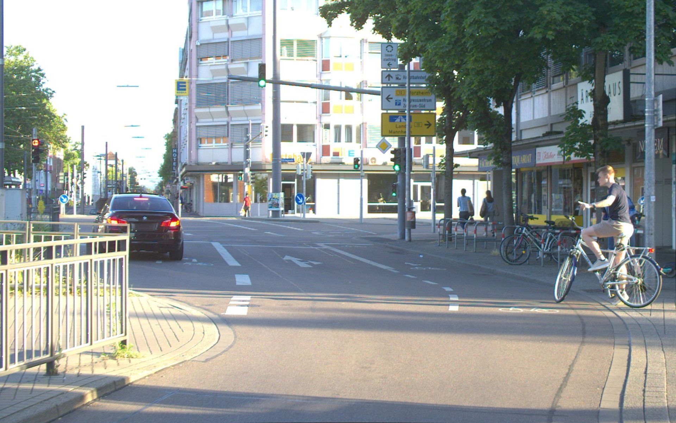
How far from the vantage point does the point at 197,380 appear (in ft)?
30.7

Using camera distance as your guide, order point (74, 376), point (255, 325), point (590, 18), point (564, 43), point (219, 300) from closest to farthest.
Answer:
1. point (74, 376)
2. point (255, 325)
3. point (219, 300)
4. point (590, 18)
5. point (564, 43)

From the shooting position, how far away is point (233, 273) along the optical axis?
2311 centimetres

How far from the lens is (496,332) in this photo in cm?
1304

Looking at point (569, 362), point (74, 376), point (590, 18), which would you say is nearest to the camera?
point (74, 376)

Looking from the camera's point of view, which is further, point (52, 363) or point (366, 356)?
point (366, 356)

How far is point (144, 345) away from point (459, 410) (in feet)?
12.2

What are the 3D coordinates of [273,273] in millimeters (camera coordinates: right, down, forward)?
(-1218, 1271, 23465)

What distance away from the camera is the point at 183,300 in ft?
52.6

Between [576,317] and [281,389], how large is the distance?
22.1ft

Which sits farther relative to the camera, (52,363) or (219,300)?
(219,300)

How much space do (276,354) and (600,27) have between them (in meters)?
12.6

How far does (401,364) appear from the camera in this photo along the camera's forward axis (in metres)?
10.4

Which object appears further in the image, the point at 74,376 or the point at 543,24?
the point at 543,24

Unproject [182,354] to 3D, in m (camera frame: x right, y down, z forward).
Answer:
(-1.35, 1.28, 10.62)

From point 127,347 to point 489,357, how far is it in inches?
130

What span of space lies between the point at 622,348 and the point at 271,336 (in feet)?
11.5

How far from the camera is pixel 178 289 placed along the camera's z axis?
18.6 meters

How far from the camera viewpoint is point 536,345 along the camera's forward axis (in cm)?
1197

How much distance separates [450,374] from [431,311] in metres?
5.40

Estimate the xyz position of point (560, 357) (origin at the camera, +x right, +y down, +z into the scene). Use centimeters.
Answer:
(206, 137, 1107)

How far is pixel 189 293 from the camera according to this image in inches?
701

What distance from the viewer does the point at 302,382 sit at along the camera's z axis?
9306 millimetres
